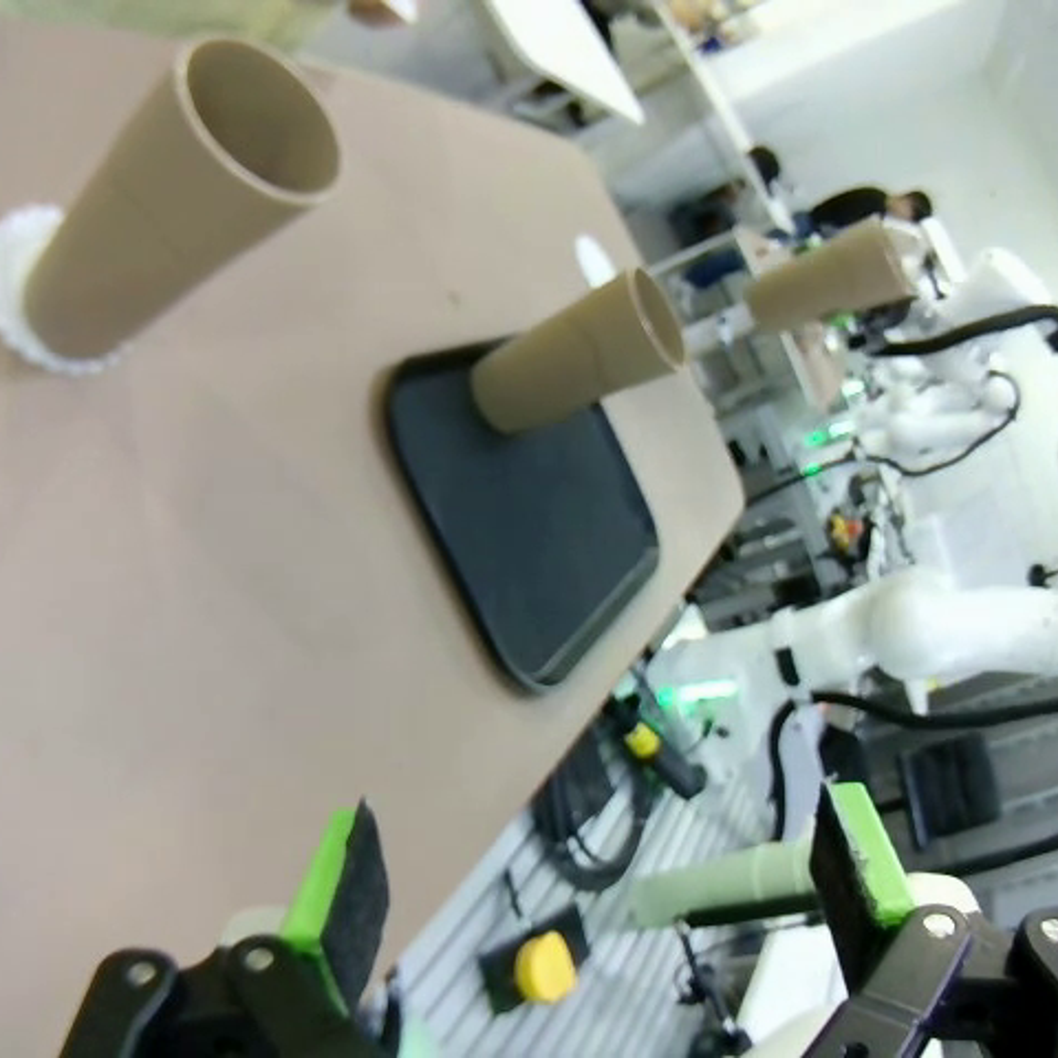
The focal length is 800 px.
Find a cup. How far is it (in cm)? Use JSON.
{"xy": [616, 340], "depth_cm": 55.3}
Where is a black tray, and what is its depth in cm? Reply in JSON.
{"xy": [538, 519], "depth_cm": 65.9}
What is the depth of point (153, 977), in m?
0.084
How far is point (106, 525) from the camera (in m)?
0.338
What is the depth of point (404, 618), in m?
0.490
